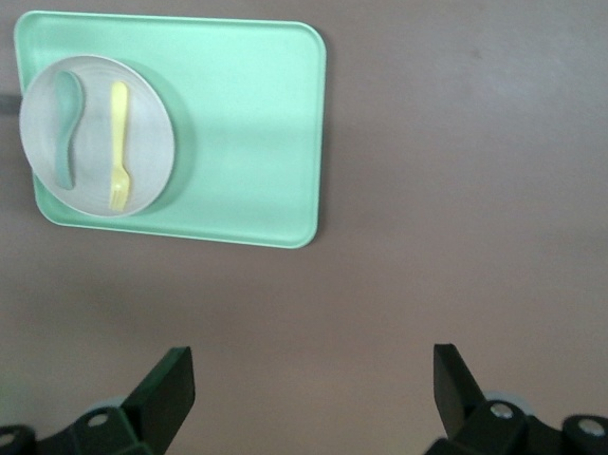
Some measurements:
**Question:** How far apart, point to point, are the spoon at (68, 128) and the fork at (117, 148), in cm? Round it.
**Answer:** About 6 cm

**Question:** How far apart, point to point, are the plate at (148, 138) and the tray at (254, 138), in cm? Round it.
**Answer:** About 14 cm

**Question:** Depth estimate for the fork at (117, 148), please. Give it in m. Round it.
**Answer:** About 0.51 m

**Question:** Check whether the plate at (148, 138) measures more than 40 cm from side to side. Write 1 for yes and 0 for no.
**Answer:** 0

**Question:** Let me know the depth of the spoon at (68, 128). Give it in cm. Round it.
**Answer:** About 50 cm

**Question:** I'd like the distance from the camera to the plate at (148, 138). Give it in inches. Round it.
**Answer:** About 20 in

